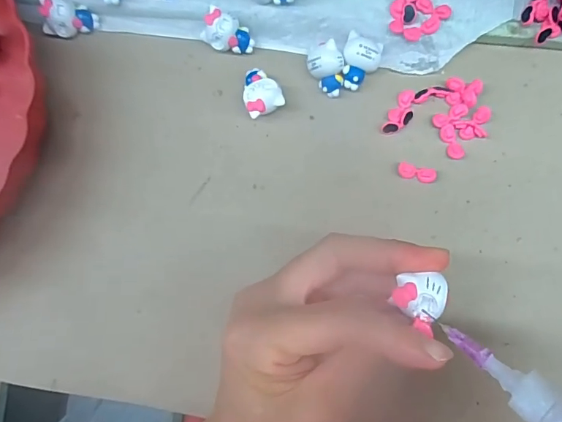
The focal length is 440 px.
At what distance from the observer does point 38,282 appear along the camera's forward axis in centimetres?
32.0

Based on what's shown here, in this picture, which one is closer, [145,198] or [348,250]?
[348,250]

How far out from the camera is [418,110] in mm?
287

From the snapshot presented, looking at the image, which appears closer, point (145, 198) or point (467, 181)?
point (467, 181)

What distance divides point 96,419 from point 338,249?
3.446 feet

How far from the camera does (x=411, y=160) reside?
284 millimetres

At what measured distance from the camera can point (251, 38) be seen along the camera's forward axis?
1.010ft

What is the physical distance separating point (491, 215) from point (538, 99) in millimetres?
86

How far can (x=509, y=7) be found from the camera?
0.880 feet

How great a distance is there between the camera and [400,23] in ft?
0.932

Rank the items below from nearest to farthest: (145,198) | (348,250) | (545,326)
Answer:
(348,250) < (545,326) < (145,198)

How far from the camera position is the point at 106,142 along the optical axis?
1.069 feet

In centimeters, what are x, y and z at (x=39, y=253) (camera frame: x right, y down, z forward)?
(-16.4, 2.9, 32.4)

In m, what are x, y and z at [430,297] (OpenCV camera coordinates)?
(0.061, 0.035, 0.173)

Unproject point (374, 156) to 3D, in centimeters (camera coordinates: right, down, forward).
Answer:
(6.4, -3.7, 29.2)

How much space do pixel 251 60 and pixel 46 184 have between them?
0.551 ft

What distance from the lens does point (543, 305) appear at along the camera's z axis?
25.6cm

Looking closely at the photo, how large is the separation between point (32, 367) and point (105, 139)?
15.9 centimetres

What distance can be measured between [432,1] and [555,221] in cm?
16.5

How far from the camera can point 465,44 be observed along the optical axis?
28.2 centimetres

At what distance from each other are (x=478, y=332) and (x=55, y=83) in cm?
33.9

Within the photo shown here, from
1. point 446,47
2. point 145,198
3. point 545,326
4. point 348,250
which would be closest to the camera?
point 348,250

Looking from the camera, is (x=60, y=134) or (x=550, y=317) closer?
(x=550, y=317)
